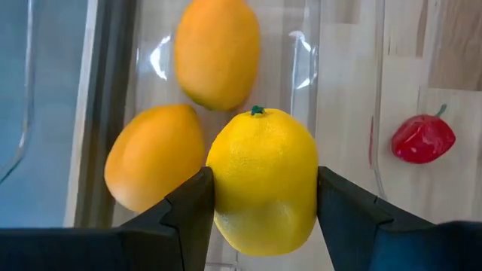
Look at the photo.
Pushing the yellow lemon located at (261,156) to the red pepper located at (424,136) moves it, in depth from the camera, farther
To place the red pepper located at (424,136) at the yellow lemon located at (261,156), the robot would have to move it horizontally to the left in the image.
